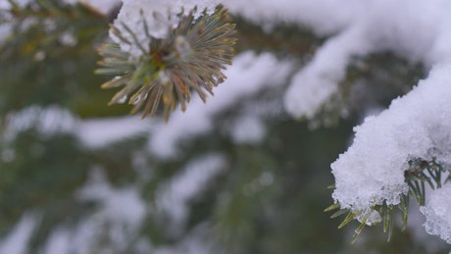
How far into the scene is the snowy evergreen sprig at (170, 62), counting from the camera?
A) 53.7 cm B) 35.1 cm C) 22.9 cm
C

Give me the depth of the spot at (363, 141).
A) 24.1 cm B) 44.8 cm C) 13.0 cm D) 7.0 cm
A

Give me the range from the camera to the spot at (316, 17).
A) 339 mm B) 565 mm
A

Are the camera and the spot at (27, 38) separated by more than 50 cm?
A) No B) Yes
A

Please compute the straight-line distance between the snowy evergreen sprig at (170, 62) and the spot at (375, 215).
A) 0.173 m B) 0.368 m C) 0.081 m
C

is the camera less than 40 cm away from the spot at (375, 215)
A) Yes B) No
A

